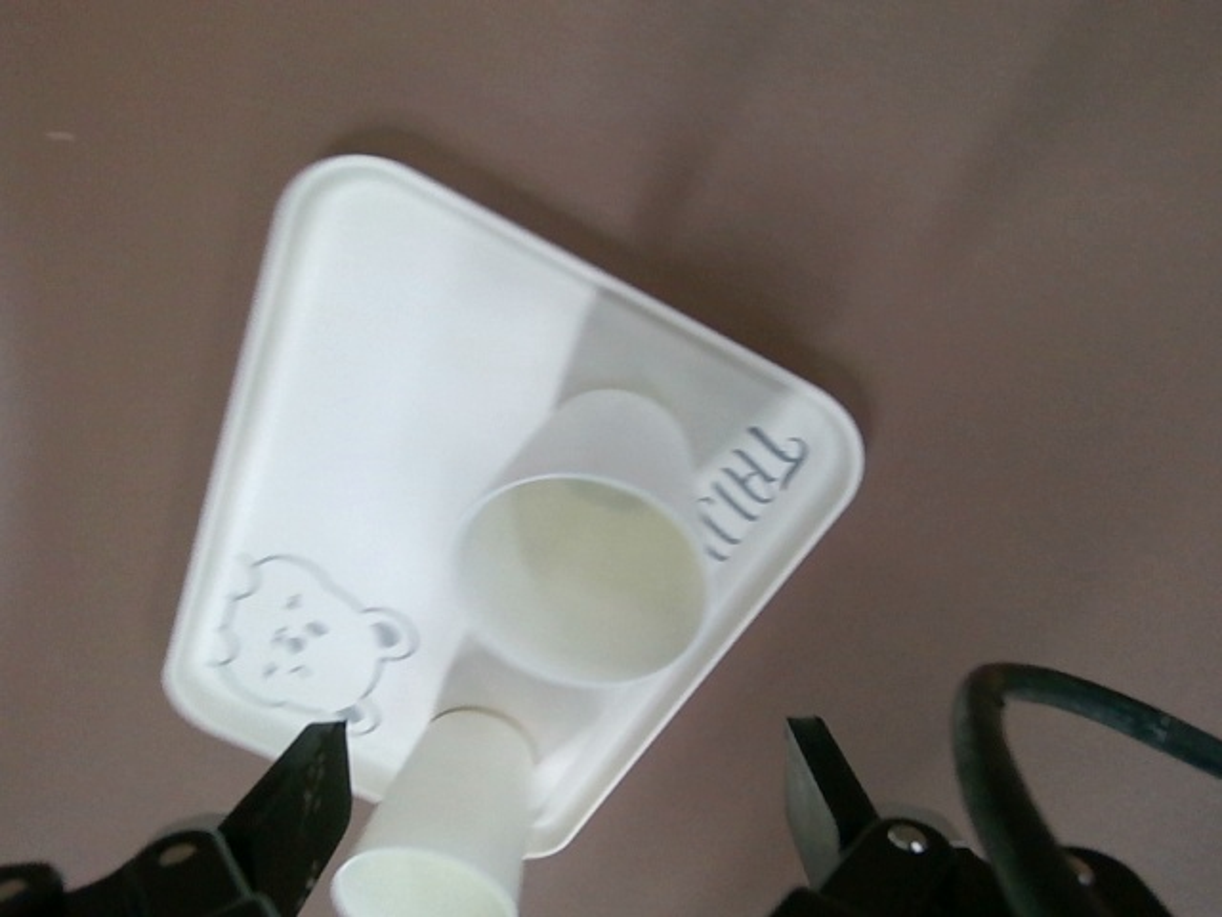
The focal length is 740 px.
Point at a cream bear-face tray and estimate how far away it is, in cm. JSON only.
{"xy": [422, 333], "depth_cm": 27.0}
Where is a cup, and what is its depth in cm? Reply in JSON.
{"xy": [443, 841], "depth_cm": 29.0}
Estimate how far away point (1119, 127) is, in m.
0.215
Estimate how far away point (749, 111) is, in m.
0.226
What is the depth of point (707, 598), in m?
0.210
